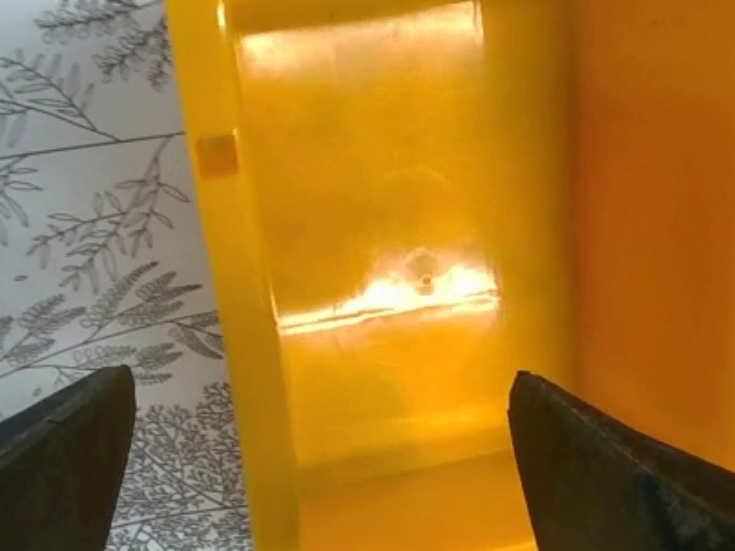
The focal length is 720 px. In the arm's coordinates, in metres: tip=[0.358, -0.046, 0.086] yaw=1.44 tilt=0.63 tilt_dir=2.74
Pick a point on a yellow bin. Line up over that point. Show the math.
Yellow bin: pixel (498, 139)
Where the gripper would land: (282, 304)
Offset right in the picture ≈ 0.063 m
Offset up in the picture ≈ 0.048 m
Picture right, in the arm's axes = (cos(yaw), sin(yaw)) = (cos(1.44), sin(1.44)) = (0.130, 0.991)
Picture up, in the arm's axes = (-sin(yaw), cos(yaw)) = (-0.991, 0.130)
Move = offset right · picture right + offset up · picture up = 0.063 · (0.130, 0.991) + 0.048 · (-0.991, 0.130) = (-0.039, 0.069) m
Target = tip + move = (0.358, -0.046) + (-0.039, 0.069) = (0.319, 0.023) m
Distance to move = √((-0.039)² + 0.069²) = 0.079 m
Already lined up (within 0.02 m)? 0.079 ≥ 0.02, so no
